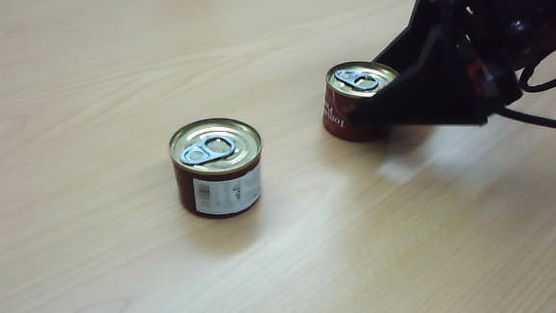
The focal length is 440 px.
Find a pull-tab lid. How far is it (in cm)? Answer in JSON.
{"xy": [216, 167], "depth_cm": 24.8}
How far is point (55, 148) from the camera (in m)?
0.326
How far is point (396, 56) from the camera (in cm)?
34.7
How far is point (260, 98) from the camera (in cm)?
38.2
